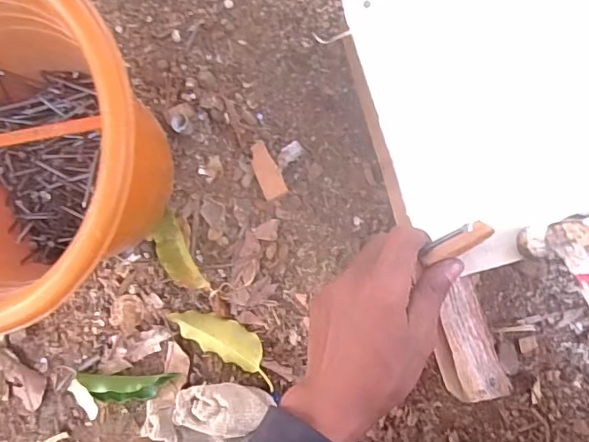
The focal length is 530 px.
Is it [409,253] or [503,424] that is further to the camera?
[503,424]

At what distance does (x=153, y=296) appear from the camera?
488 mm

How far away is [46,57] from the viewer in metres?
0.46

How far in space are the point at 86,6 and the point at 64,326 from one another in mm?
308

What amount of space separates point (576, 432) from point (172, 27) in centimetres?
48.3

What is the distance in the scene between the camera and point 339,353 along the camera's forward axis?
1.079 feet

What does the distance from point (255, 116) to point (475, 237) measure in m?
0.22

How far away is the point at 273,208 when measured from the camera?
1.528 ft

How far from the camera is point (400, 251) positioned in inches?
12.99

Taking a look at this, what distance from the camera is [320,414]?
317mm

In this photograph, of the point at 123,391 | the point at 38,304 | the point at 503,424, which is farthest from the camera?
the point at 123,391

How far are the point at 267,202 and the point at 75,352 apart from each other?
0.24 meters

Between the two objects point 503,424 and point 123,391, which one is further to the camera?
point 123,391

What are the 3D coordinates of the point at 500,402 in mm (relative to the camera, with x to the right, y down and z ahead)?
(168, 148, 421)

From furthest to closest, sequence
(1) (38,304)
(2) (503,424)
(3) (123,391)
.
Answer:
(3) (123,391) > (2) (503,424) > (1) (38,304)

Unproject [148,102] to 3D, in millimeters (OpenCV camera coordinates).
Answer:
(-136, -109, 499)

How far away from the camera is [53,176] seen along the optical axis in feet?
1.48

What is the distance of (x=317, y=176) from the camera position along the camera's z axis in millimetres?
456

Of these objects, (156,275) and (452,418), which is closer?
(452,418)

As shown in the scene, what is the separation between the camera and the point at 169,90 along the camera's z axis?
1.597 ft

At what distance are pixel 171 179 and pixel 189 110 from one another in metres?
0.06

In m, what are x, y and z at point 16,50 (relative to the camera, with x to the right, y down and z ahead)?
(-0.226, -0.138, 0.442)

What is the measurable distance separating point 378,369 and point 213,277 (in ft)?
0.69
